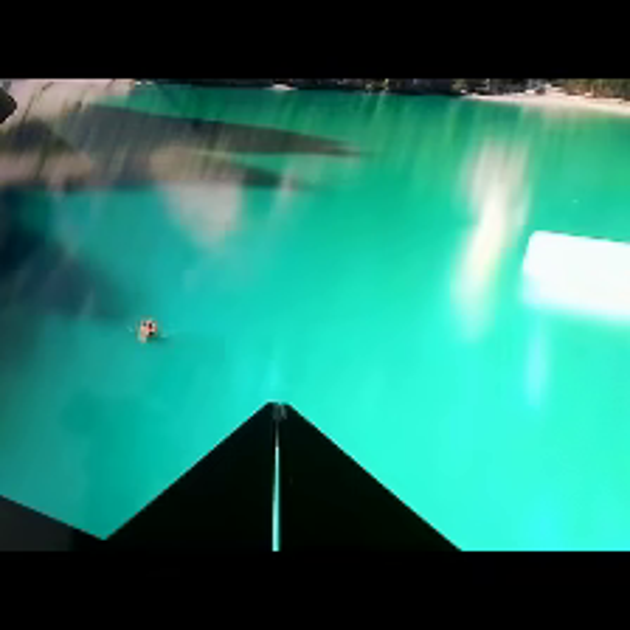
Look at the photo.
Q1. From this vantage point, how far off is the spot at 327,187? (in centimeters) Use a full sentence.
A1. From the viewpoint of this photo, the spot at 327,187 is 45.0 cm away.

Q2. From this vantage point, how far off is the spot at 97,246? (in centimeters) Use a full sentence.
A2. From the viewpoint of this photo, the spot at 97,246 is 51.2 cm away.

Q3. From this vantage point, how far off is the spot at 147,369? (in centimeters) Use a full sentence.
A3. From the viewpoint of this photo, the spot at 147,369 is 46.0 cm away.

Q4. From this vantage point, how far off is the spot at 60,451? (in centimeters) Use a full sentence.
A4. From the viewpoint of this photo, the spot at 60,451 is 46.7 cm away.

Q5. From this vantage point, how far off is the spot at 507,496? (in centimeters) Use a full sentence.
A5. From the viewpoint of this photo, the spot at 507,496 is 35.1 cm away.

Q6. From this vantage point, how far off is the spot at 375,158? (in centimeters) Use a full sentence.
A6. From the viewpoint of this photo, the spot at 375,158 is 44.3 cm away.

